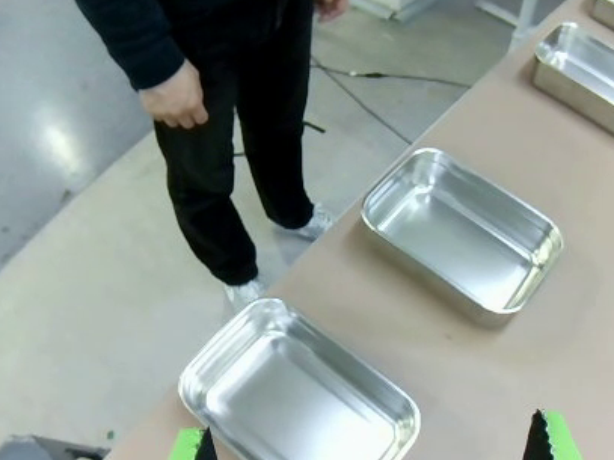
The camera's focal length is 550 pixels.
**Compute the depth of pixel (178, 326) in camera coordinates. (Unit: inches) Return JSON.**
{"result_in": 59.6}

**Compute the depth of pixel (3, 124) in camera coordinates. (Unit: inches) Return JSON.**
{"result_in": 79.9}

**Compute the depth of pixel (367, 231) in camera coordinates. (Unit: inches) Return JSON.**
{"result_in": 20.6}

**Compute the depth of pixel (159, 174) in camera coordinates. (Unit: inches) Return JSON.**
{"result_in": 71.3}

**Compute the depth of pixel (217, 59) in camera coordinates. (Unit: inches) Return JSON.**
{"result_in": 32.4}

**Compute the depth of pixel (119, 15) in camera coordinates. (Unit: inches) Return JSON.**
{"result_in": 23.5}

